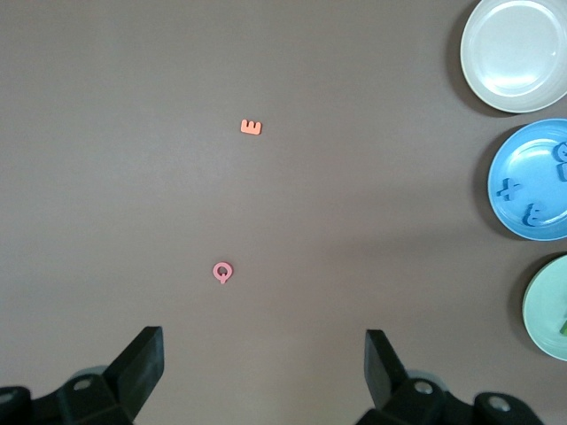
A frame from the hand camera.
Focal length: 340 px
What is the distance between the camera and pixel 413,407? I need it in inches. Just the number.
3.8

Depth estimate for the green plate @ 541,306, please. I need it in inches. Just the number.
23.3

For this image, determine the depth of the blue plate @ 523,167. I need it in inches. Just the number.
22.3

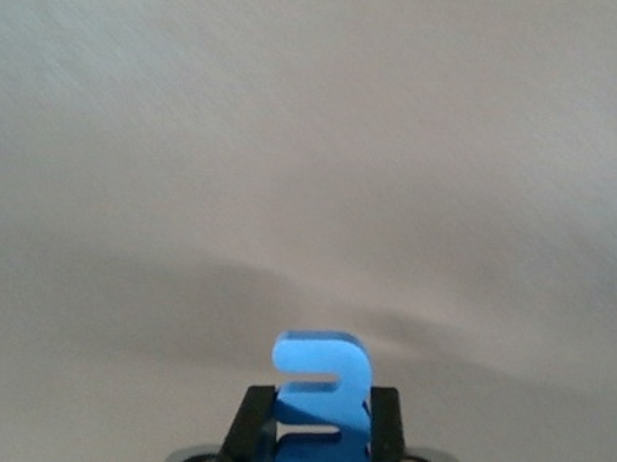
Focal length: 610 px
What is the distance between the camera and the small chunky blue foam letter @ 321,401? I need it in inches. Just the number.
5.9

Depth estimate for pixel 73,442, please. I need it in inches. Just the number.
8.6

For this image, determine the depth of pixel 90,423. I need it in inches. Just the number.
8.6

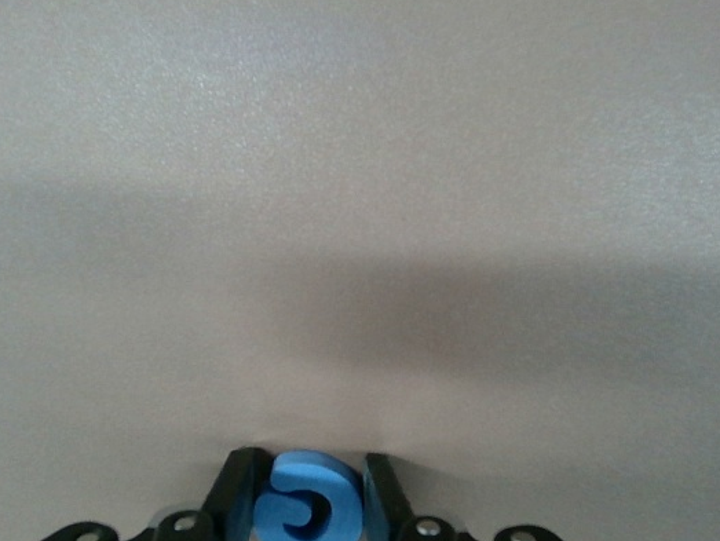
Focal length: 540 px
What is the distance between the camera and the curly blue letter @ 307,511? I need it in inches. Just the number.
5.7

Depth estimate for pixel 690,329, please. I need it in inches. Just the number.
5.6

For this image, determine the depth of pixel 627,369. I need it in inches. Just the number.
5.7

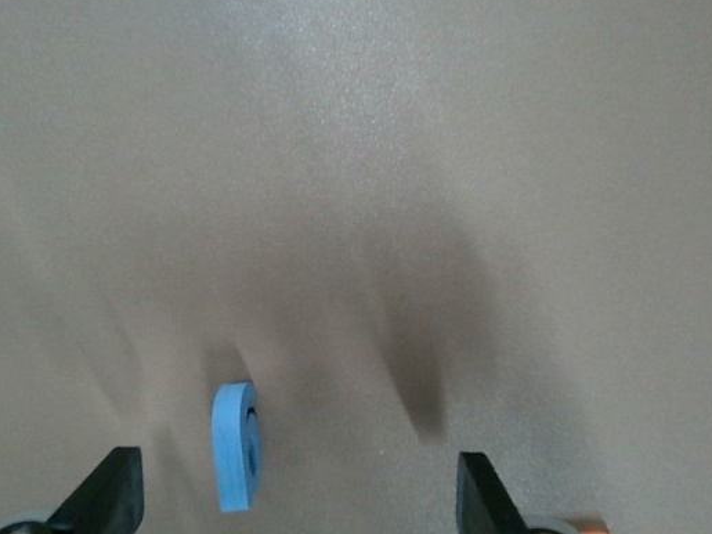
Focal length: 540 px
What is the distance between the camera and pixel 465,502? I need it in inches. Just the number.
5.5

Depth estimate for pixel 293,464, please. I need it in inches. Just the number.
6.6

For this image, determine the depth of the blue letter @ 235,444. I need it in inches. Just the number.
5.6

